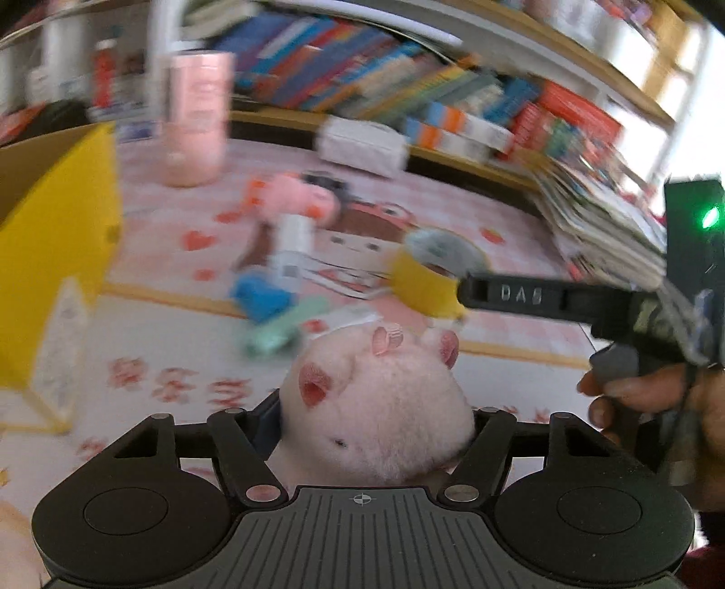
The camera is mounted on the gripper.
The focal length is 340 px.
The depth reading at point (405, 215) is sixteen inches.
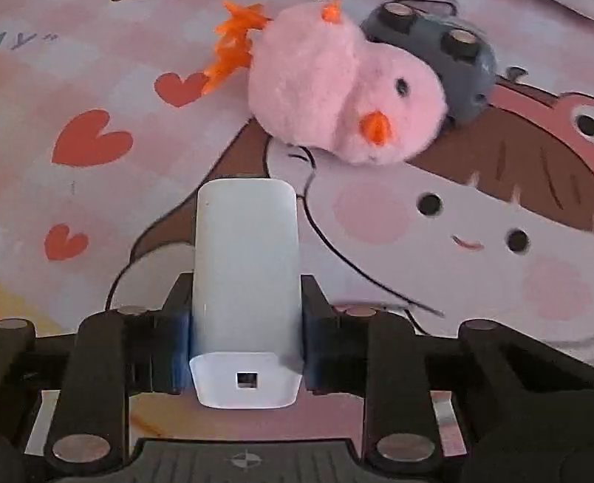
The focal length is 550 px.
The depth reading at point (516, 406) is three inches.
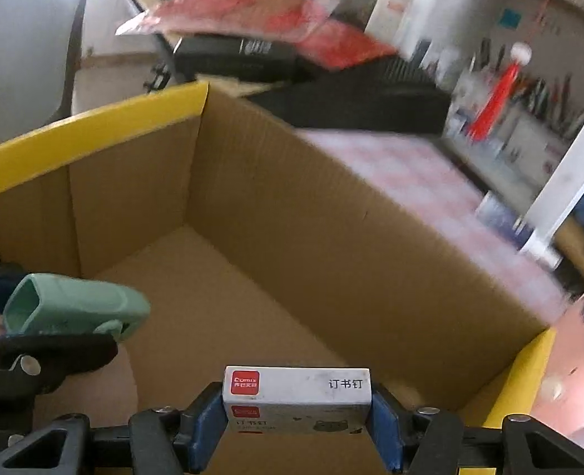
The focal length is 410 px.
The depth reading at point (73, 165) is eight inches.
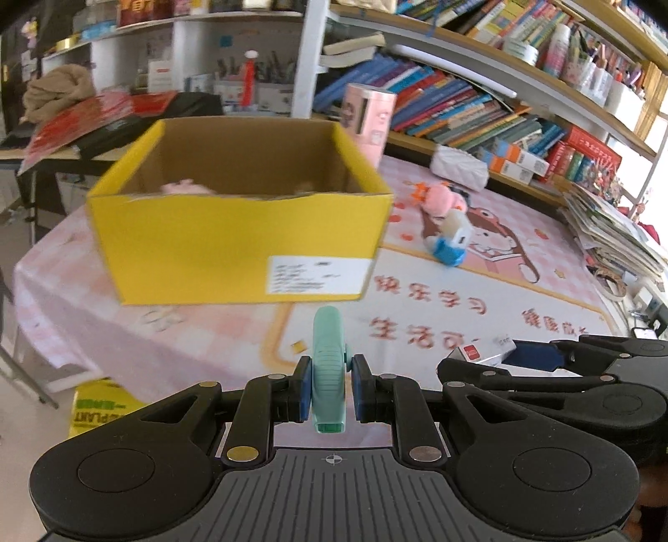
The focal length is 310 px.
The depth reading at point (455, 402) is three inches.
